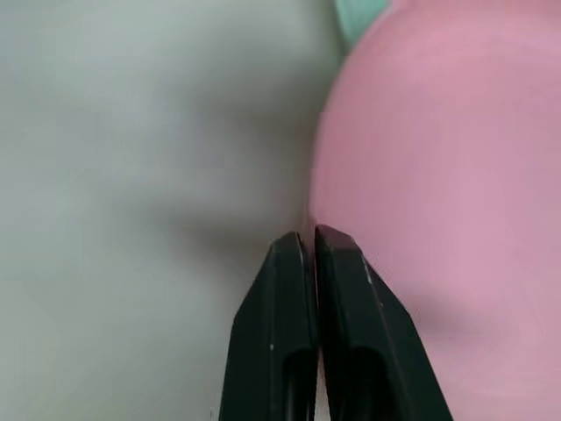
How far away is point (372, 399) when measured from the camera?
61 millimetres

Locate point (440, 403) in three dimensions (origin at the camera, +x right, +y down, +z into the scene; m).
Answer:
(0.027, 0.031, 0.055)

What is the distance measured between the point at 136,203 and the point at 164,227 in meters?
0.016

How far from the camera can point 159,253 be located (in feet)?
0.447

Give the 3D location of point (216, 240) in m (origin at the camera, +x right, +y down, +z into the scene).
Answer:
(-0.024, 0.012, 0.141)

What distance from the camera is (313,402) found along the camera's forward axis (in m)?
0.064

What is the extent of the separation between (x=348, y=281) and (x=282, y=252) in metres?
0.016

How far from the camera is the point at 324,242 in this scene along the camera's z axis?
0.081 meters

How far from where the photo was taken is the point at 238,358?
60 mm

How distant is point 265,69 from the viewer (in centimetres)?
16.8

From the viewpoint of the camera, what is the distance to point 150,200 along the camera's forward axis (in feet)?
0.464

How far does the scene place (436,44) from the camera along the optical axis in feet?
0.403

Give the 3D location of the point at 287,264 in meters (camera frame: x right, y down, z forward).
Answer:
(0.003, 0.011, 0.073)

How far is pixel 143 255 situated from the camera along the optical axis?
0.135 m

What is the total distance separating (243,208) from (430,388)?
102mm
